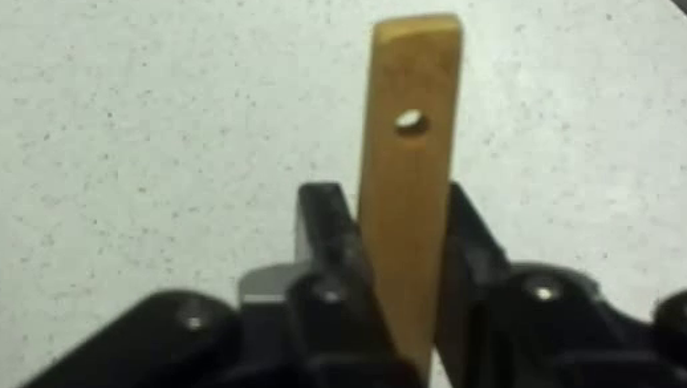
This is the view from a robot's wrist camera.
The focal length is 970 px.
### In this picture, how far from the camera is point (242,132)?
Relative to the camera, point (242,132) sits at a depth of 14.0 in.

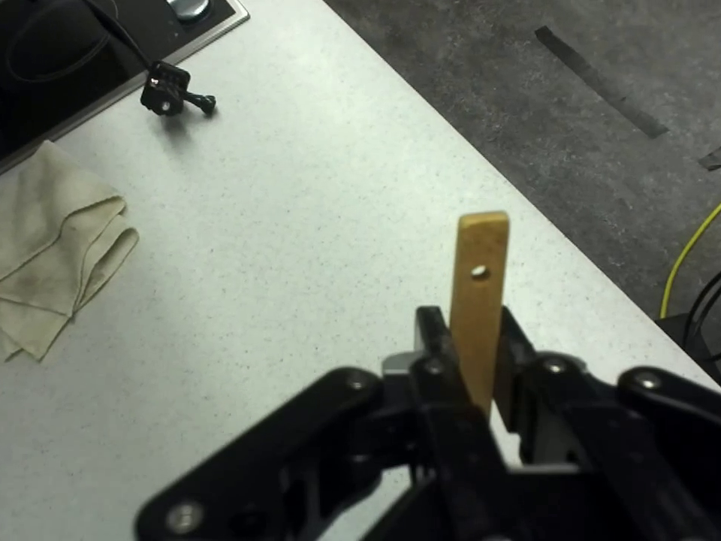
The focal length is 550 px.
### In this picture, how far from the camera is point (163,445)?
Relative to the camera, point (163,445) sits at a depth of 14.9 in.

